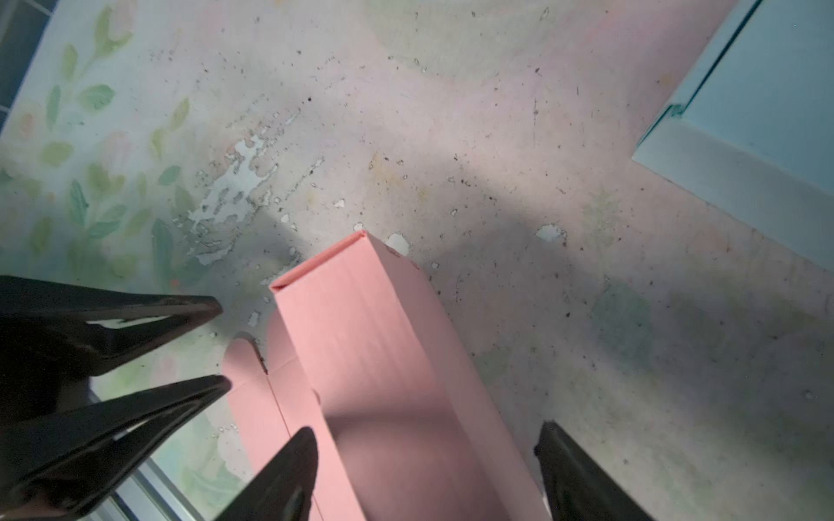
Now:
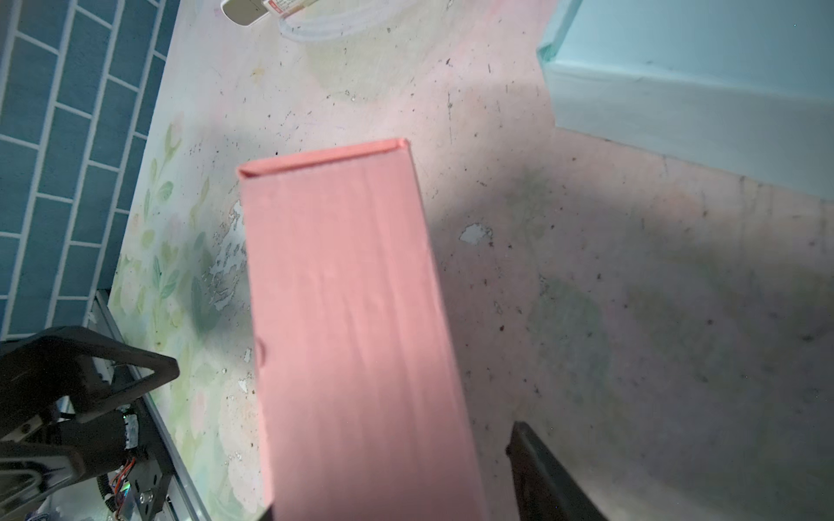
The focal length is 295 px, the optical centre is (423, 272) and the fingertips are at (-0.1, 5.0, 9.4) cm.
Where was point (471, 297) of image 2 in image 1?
[542, 287]
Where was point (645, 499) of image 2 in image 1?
[665, 440]
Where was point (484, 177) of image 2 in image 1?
[563, 186]
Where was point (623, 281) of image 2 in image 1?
[668, 288]
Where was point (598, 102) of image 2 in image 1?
[691, 156]
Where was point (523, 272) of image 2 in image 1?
[591, 272]
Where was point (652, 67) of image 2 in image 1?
[753, 148]
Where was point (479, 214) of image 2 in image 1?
[555, 216]
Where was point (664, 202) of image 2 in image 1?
[703, 236]
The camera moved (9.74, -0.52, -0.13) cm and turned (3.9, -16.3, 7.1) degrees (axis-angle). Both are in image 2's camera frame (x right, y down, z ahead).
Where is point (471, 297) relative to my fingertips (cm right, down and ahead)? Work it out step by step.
Match in image 1: (542, 287)
Lens distortion: small
Without the rotation = (542, 287) rotated by (-3.9, 16.3, -7.1) degrees = (659, 288)
Parallax in x = 659 - 471 = 188 px
Pixels from centre = 659 - 423 = 236 px
Depth = (focal length * move right - pixels from centre * move ahead) / parallax = (295 * 9.74 - 236 * (-0.13)) / 188 = (2873.3 - (-30.68)) / 188 = 2903.98 / 188 = 15.4 cm
Right of the camera = (x - centre x) * depth / focal length = (471 - 423) * 15.4 / 295 = 2.5 cm
Down from the camera = (y - centre y) * depth / focal length = (297 - 272) * 15.4 / 295 = 1.3 cm
From the fingertips = (right, down, depth) - fingertips = (2.5, 1.3, 15.4) - (-0.1, 5.0, 9.4) = (2.6, -3.7, 6.0) cm
Between the fingers? no
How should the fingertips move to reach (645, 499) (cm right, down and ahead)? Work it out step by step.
Match in image 1: (665, 440)
Lens distortion: small
Without the rotation = (665, 440) rotated by (-3.9, 16.3, -7.1) degrees = (910, 490)
Parallax in x = 910 - 645 = 265 px
Pixels from centre = 910 - 423 = 487 px
Depth = (focal length * move right - pixels from centre * move ahead) / parallax = (295 * 9.74 - 487 * (-0.13)) / 265 = (2873.3 - (-63.31)) / 265 = 2936.61 / 265 = 11.1 cm
Right of the camera ~ 8.4 cm
Down from the camera ~ 8.0 cm
From the fingertips = (right, down, depth) - fingertips = (8.4, 8.0, 11.1) - (-0.1, 5.0, 9.4) = (8.5, 3.0, 1.7) cm
Between the fingers? no
